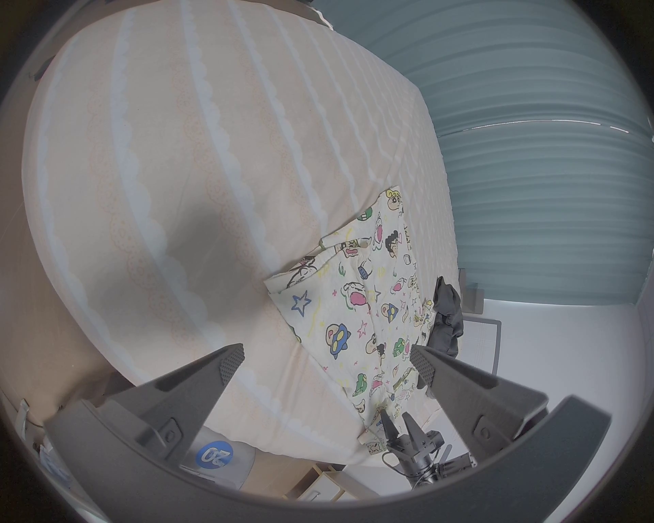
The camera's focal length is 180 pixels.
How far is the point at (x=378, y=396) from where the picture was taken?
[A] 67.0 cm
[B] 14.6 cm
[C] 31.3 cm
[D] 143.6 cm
[C]

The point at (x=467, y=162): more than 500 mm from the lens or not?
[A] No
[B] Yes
[B]

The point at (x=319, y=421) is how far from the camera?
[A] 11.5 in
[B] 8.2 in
[B]

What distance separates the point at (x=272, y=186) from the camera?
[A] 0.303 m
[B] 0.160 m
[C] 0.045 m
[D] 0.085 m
[B]

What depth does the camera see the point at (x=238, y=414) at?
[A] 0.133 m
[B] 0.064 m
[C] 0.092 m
[A]

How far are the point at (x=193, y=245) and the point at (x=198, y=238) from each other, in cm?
0.7 cm

